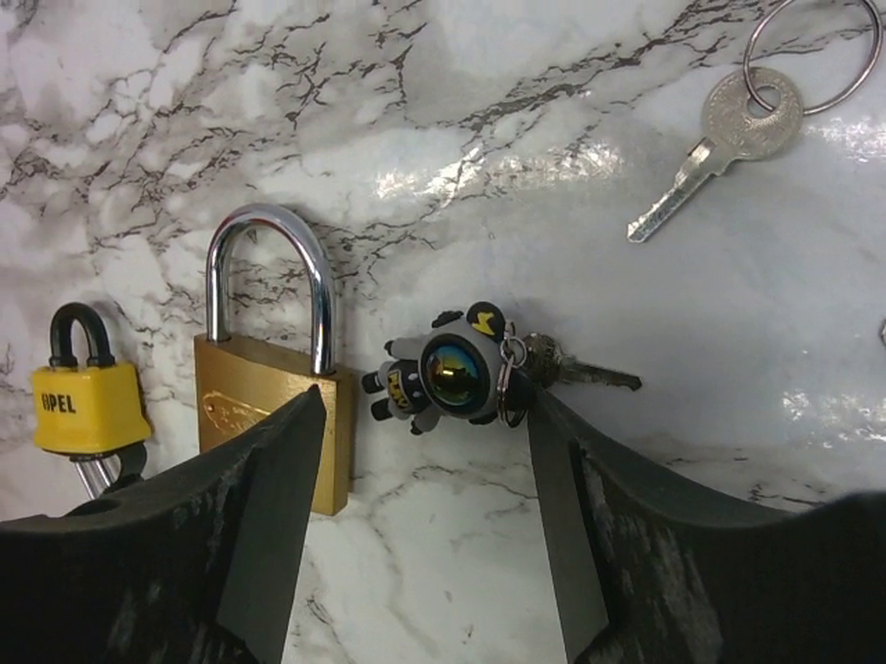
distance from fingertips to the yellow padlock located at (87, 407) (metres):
0.159
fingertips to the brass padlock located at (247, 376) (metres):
0.070
